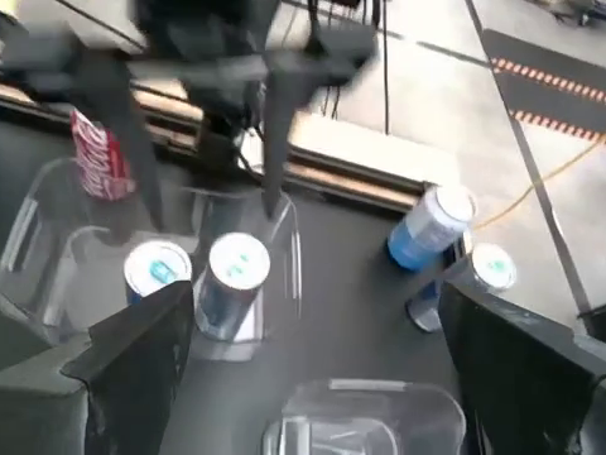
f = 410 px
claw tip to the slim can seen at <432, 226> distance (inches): 17
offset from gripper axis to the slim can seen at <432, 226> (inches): 7 to the right and 5 down
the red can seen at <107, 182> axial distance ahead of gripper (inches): 13
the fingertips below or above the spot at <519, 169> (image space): below
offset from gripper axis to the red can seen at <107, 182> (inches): 8 to the left and 2 down
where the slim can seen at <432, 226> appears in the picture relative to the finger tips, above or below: above
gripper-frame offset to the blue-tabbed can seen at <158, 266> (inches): 4 to the left, 3 down and 8 forward
